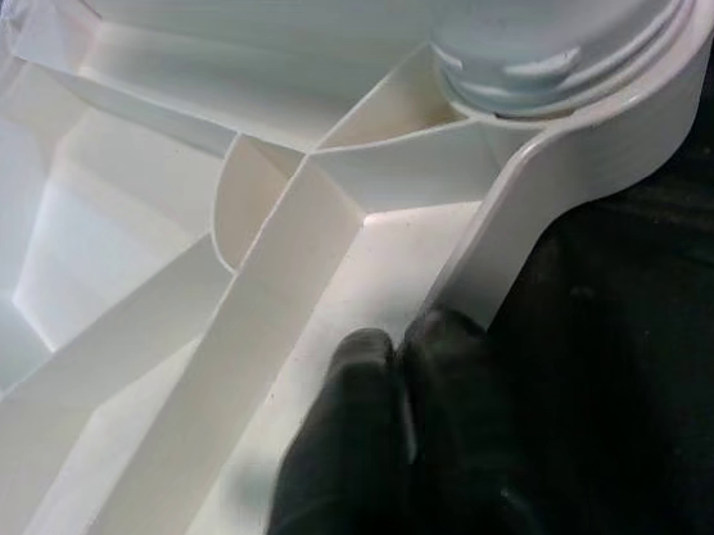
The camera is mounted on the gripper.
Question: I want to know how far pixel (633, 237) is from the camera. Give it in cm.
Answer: 10.1 centimetres

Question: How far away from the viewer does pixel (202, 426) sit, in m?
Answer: 0.121 metres

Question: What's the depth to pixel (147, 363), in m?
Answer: 0.162 metres

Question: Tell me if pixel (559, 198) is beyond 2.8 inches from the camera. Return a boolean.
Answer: true

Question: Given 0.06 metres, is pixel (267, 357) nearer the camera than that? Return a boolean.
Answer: false

